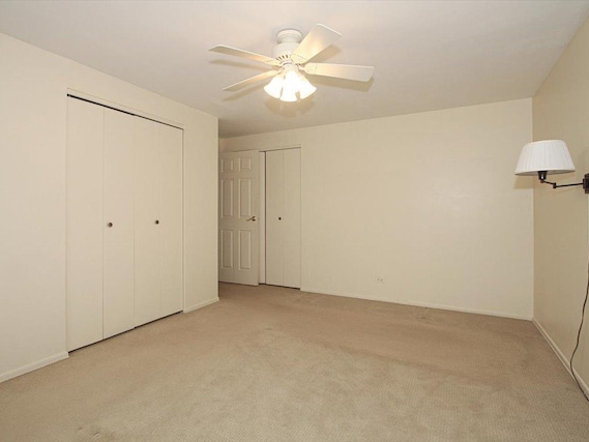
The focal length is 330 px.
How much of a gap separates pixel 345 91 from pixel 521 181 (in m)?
2.13

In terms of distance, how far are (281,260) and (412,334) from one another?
2.40 metres

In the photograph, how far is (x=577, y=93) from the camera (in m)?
2.29

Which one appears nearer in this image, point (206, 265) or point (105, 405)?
point (105, 405)

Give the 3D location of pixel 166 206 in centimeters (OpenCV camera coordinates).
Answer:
(-138, -15, 349)

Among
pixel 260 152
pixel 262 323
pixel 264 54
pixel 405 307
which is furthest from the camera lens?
pixel 260 152

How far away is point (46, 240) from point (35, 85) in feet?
3.74

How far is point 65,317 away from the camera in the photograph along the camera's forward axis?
2552 millimetres

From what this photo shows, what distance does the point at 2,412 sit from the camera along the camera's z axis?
6.01ft

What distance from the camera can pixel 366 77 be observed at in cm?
216

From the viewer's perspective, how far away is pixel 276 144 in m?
4.96

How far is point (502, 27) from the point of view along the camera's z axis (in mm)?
2198

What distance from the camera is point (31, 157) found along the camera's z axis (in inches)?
91.5

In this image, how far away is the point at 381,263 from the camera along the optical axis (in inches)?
168

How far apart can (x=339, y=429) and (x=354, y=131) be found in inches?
140

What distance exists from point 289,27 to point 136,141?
6.16 feet

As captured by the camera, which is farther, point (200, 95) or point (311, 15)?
point (200, 95)

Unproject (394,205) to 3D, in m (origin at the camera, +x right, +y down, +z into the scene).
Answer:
(1.26, -0.20, 4.18)

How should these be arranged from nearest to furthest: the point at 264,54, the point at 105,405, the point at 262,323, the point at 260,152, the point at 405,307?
the point at 105,405
the point at 264,54
the point at 262,323
the point at 405,307
the point at 260,152

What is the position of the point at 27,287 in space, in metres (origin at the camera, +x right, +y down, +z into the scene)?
(-1.91, 0.47, 2.30)

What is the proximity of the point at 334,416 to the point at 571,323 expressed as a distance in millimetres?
1862

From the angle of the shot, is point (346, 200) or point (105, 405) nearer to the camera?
point (105, 405)

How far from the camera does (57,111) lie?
97.9 inches
